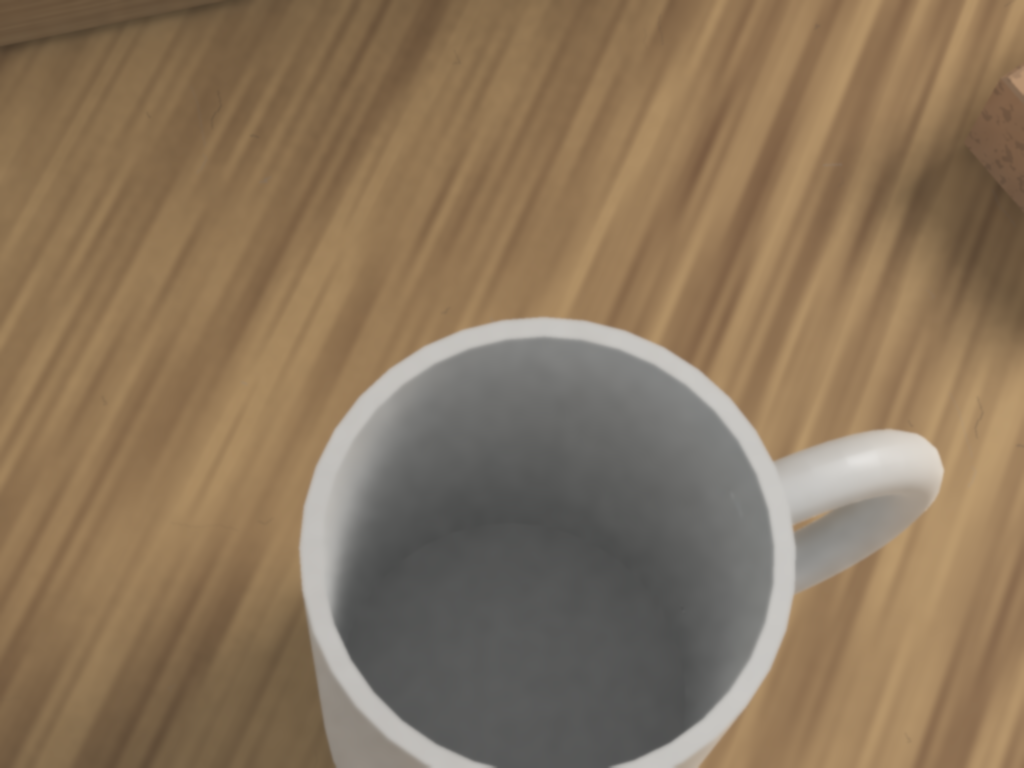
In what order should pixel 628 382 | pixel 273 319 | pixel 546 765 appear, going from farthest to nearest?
pixel 273 319 > pixel 546 765 > pixel 628 382

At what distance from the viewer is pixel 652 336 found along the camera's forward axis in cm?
40.5

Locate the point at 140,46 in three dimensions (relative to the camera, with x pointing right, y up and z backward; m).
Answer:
(-0.076, 0.069, -0.421)

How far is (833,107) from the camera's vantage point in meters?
0.425

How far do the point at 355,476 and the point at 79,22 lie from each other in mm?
153

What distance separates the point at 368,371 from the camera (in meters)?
0.399

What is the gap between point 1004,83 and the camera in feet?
1.302

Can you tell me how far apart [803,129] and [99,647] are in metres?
0.174

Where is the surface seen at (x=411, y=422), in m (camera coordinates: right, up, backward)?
(-0.015, -0.006, -0.312)

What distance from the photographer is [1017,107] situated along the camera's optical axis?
15.66 inches

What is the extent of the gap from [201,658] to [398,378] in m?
0.106

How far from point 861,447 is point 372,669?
0.110 m

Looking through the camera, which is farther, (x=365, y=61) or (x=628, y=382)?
(x=365, y=61)

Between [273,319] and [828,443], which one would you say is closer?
[828,443]

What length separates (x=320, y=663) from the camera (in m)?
0.294

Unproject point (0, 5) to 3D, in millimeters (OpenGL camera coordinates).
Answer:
(-100, 74, -403)

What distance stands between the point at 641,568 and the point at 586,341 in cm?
9.0

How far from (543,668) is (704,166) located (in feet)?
0.360

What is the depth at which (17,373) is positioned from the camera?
0.395 metres

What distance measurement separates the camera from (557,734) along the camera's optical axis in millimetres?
373

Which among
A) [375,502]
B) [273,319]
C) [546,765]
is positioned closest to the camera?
[375,502]

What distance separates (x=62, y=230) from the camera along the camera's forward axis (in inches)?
15.99

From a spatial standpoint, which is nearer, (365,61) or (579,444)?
(579,444)
